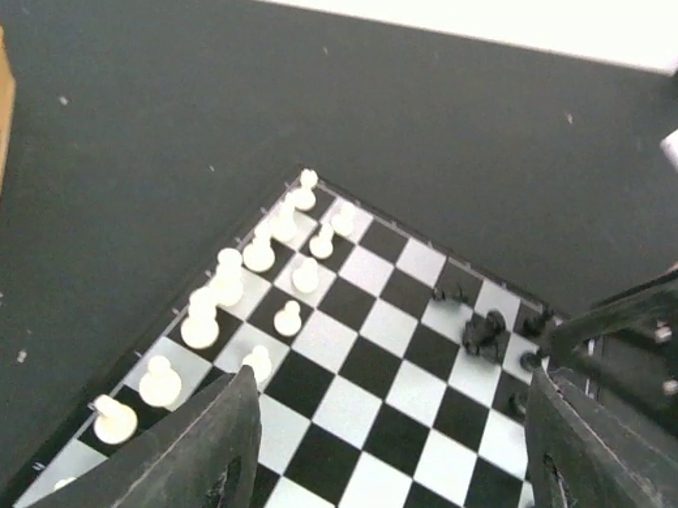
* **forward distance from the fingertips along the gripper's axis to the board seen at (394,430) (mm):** 141
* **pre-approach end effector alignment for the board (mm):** left 1; down 161
